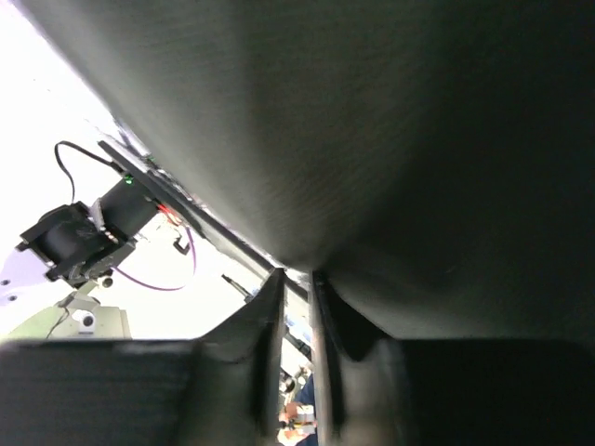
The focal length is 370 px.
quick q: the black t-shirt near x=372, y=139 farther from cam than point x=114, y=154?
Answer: No
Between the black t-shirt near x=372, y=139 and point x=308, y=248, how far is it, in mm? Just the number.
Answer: 66
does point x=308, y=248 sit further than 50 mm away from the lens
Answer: Yes
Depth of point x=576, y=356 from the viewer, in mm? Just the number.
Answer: 34
